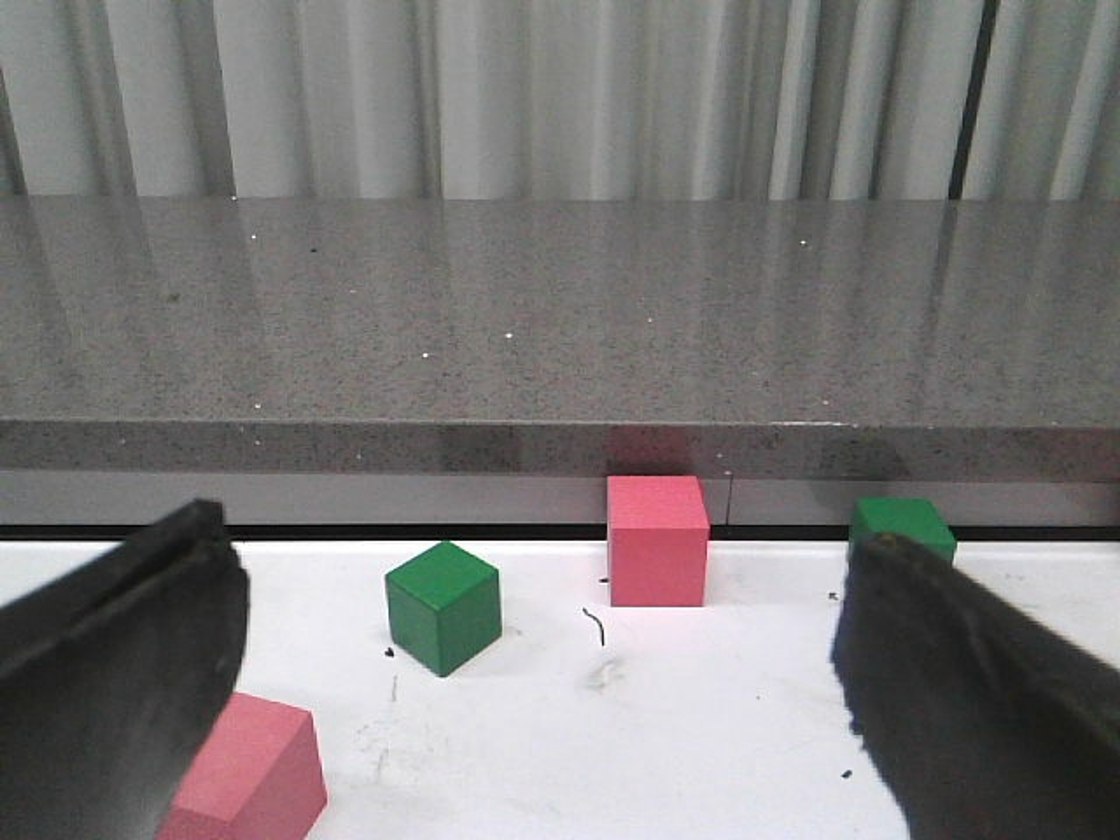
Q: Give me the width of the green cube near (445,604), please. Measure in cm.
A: 7.4
